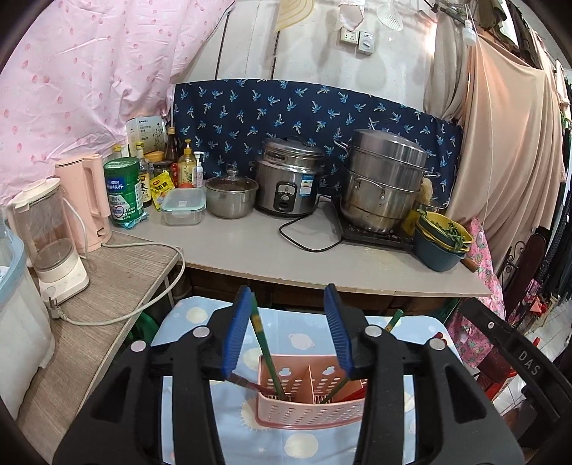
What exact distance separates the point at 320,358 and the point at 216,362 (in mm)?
207

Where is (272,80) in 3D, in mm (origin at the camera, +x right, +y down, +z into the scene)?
(-60, -652, 782)

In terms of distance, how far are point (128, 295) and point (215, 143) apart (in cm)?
84.0

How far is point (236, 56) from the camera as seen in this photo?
31.80 inches

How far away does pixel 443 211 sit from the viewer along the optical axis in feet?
2.875

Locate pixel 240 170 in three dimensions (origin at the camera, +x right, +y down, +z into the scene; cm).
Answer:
(-22.4, -29.7, 102.4)

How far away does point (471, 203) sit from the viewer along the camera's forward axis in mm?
810

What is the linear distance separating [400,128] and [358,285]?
77.4cm

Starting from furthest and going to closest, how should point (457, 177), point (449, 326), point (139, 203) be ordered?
point (457, 177)
point (449, 326)
point (139, 203)

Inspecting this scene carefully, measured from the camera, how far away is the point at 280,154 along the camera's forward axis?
2.268ft

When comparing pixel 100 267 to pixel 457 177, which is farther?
pixel 457 177

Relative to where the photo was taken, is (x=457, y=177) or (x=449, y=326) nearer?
(x=449, y=326)

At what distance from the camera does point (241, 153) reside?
3.214 feet

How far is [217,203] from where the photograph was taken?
2.306 ft

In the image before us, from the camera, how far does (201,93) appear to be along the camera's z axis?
818 mm

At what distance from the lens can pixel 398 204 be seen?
0.631 meters

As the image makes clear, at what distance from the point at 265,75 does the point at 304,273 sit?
3.030ft
